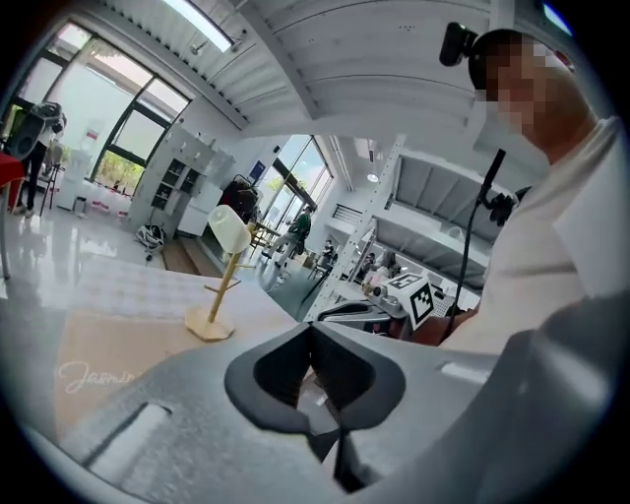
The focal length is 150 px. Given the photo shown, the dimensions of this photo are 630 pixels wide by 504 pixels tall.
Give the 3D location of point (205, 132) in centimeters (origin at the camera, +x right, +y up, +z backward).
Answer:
(-210.8, 231.2, -204.0)

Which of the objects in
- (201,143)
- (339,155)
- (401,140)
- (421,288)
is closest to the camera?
(421,288)

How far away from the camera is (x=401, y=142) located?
708 millimetres

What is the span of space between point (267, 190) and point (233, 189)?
4.870 feet

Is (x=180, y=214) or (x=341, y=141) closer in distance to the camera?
(x=180, y=214)

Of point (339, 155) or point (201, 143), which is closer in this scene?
point (201, 143)

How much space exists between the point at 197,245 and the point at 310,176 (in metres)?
4.734

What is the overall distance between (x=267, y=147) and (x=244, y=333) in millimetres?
4302

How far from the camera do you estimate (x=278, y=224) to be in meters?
5.202

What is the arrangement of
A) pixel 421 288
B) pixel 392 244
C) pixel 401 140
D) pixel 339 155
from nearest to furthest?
pixel 421 288, pixel 401 140, pixel 392 244, pixel 339 155

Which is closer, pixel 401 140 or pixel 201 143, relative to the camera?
pixel 401 140

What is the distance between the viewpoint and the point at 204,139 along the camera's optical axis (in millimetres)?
1896

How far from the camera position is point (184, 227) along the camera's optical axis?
2.243m

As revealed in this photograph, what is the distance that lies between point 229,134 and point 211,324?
3.739 m

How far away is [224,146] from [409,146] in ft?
11.085

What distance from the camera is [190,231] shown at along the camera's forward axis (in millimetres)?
2370

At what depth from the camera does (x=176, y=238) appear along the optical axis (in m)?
2.156

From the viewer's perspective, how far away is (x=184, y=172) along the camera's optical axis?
1.866 metres

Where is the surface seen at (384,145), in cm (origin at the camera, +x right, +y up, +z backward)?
(221.0, 331.7, -382.0)

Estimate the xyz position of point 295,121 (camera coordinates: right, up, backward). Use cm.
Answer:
(-28.4, 206.2, -191.6)

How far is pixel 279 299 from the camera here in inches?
83.73

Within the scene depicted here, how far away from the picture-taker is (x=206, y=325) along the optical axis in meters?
0.355

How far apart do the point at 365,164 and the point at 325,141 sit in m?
1.842
